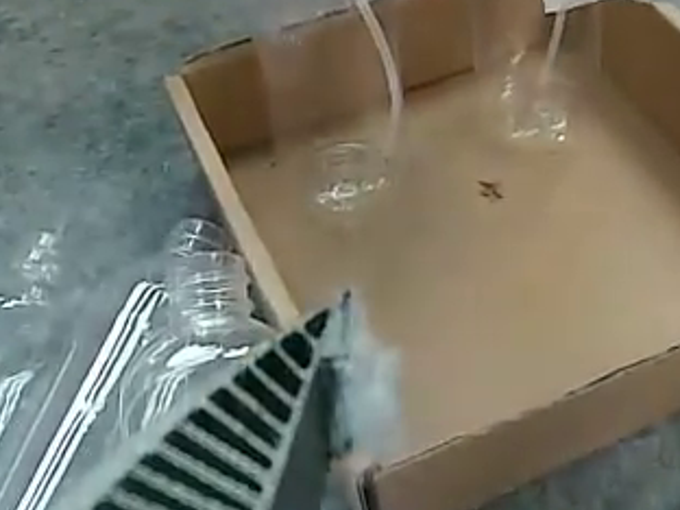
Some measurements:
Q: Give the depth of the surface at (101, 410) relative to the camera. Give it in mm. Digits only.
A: 281
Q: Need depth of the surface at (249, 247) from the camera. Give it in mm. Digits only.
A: 258
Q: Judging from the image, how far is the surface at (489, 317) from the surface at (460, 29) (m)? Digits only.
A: 0.110
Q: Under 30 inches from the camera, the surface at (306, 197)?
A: yep
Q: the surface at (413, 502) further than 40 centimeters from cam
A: nope
